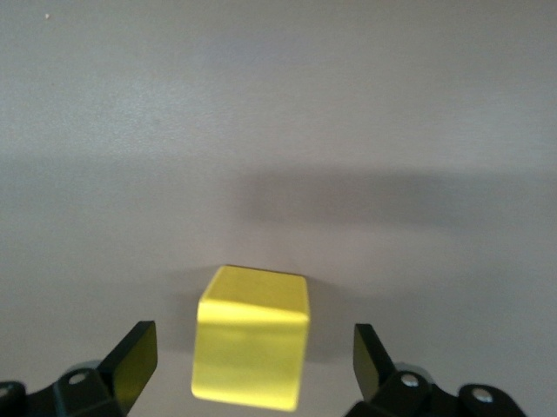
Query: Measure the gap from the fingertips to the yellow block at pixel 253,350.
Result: 14mm from the fingertips.
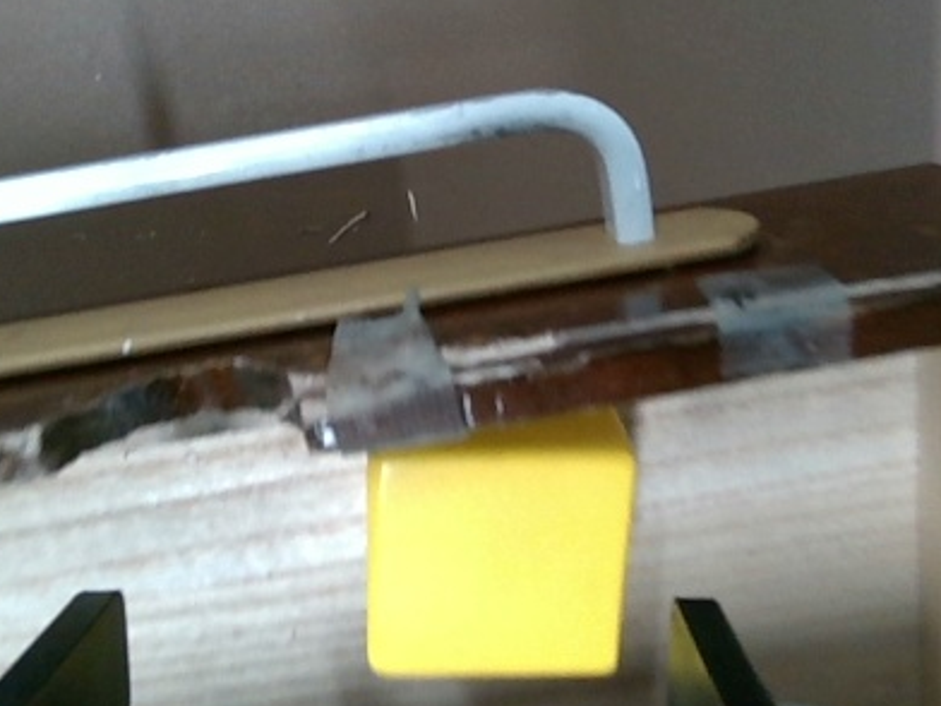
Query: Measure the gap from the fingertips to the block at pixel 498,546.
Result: 20mm from the fingertips.
